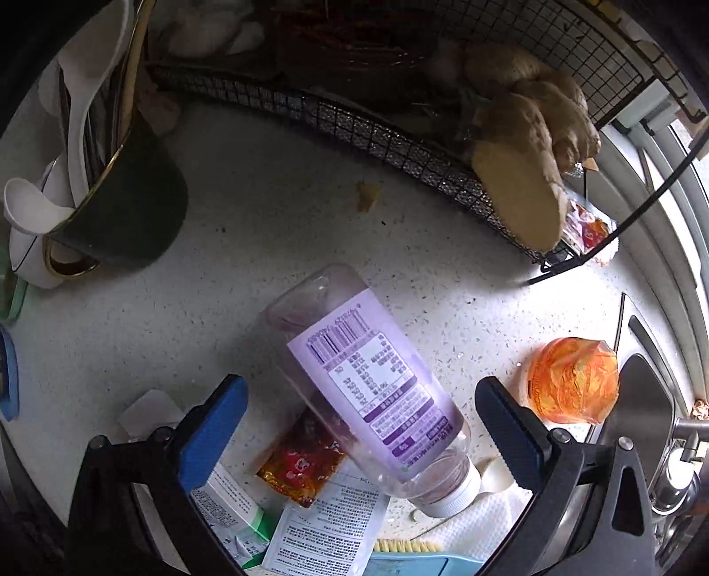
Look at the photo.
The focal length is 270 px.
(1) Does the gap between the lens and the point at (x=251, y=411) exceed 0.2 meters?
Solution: no
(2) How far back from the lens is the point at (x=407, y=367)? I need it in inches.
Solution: It's roughly 4 inches from the lens.
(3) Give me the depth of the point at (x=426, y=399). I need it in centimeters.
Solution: Its depth is about 10 centimeters.
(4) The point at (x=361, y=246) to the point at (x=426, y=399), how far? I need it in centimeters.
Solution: 11 centimeters
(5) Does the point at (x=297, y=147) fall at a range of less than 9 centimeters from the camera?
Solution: no
